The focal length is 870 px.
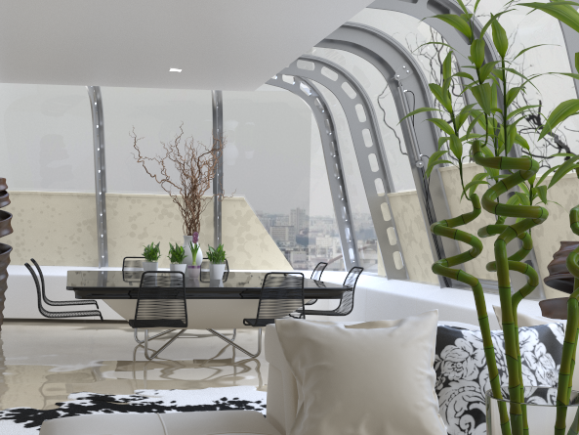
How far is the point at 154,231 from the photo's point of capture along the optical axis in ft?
39.1

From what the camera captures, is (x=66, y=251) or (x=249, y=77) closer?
(x=249, y=77)

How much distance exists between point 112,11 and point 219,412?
162 inches

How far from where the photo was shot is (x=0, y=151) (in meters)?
11.7

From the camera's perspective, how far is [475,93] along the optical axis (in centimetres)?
144

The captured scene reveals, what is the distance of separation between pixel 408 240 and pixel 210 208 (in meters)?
3.17

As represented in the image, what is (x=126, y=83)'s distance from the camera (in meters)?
10.1

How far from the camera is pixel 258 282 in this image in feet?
27.8

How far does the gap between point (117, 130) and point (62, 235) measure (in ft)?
5.33

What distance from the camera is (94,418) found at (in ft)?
11.1

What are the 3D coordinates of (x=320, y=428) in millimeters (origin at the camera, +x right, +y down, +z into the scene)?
(104, 701, 2859)

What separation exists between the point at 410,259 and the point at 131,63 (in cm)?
376

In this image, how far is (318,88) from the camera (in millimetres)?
11100

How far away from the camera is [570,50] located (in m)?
5.55

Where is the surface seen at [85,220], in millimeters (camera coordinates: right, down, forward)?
(-2736, 44, 11900)

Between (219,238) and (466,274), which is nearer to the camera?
(466,274)

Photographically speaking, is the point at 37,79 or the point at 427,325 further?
the point at 37,79

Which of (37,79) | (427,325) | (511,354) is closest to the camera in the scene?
(511,354)

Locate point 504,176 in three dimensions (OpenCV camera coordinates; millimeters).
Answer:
(435, -83, 1731)

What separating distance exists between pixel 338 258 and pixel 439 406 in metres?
9.07

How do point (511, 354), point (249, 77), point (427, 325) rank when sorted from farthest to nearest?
point (249, 77) → point (427, 325) → point (511, 354)

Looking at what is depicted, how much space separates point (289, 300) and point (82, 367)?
202 cm

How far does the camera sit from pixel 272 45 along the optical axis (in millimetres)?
7765
